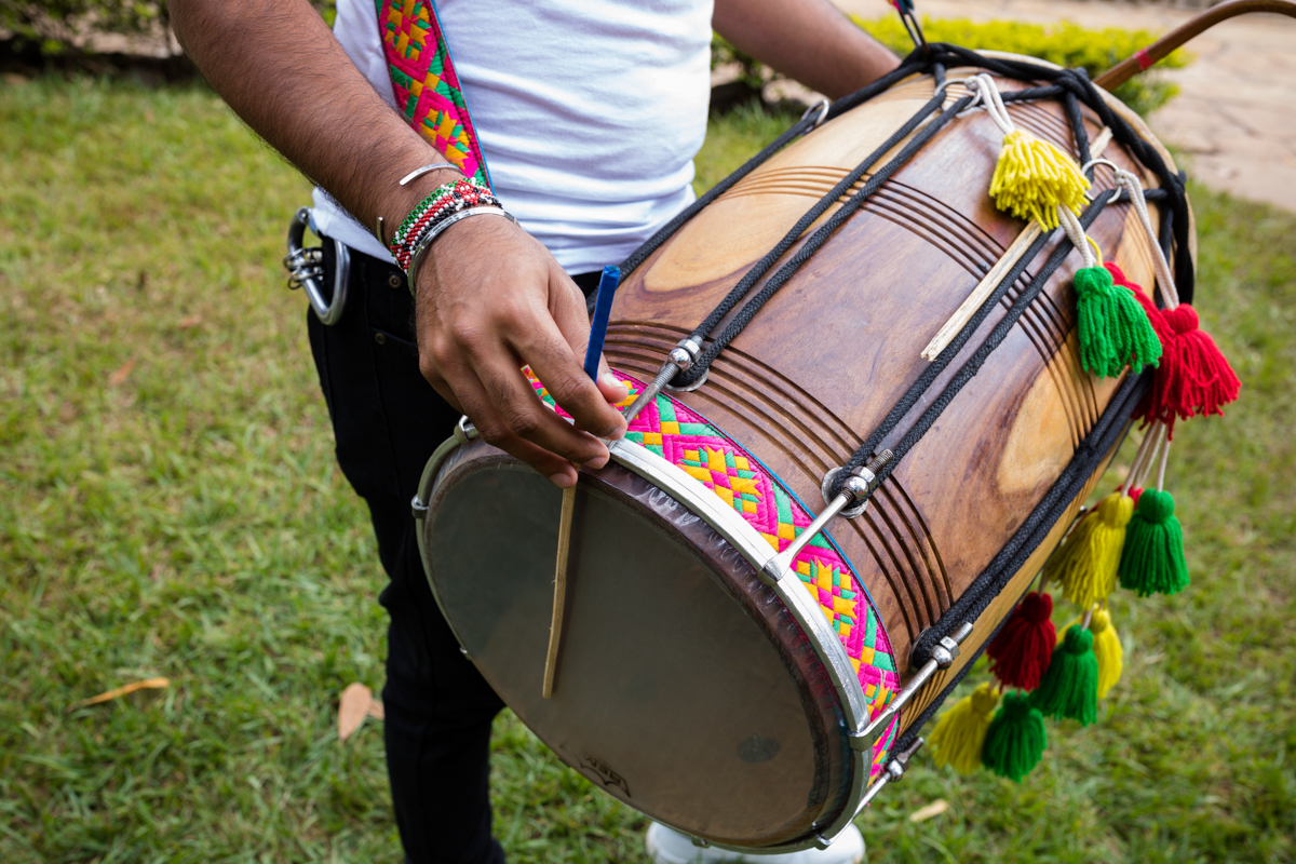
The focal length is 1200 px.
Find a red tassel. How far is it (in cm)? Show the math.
Position in the image: (1184, 365)
Opposite edges: (1115, 265), (1204, 416)
Size in pixels = √((1204 - 1115)² + (416 - 265)²) = 175 px
True size ≈ 12.7 cm
Distance = focal length · true size / size in pixels = 1200 · 12.7 / 175 = 87.1 cm
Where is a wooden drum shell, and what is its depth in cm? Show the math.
Position in the image: (880, 350)
Opposite edges: (818, 132), (989, 630)
Size in pixels = √((989 - 818)² + (630 - 132)²) = 527 px
True size ≈ 34.4 cm
Distance = focal length · true size / size in pixels = 1200 · 34.4 / 527 = 78.3 cm
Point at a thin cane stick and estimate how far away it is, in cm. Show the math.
Position in the image: (997, 273)
Opposite edges: (925, 359), (1110, 131)
Size in pixels = √((1110 - 925)² + (359 - 131)²) = 294 px
True size ≈ 19.4 cm
Distance = focal length · true size / size in pixels = 1200 · 19.4 / 294 = 79.2 cm
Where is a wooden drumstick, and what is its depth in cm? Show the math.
Position in the image: (568, 495)
Opposite edges: (544, 697), (610, 266)
Size in pixels = √((610 - 544)² + (697 - 266)²) = 436 px
True size ≈ 25.0 cm
Distance = focal length · true size / size in pixels = 1200 · 25.0 / 436 = 68.8 cm
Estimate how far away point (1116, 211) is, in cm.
90.3
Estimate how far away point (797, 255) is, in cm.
78.6
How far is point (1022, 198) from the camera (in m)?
0.82
